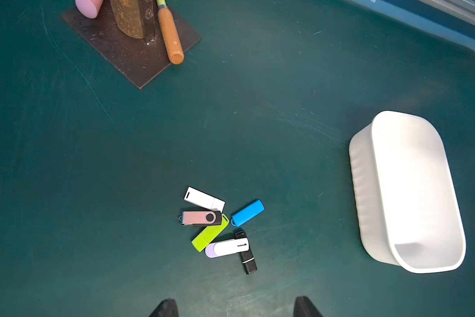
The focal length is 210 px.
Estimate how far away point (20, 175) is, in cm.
24.4
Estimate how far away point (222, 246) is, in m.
0.28
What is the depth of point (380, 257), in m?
0.33
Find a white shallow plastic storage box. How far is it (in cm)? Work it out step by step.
Position in the image: (405, 194)
Edges: (355, 199), (453, 185)
Span in the image = sqrt((453 - 355)^2 + (199 - 185)^2) = 99 px
Actual span ≈ 17.5 cm
Depth = focal length * actual span / span in the image = 210 * 17.5 / 99 = 37.1 cm
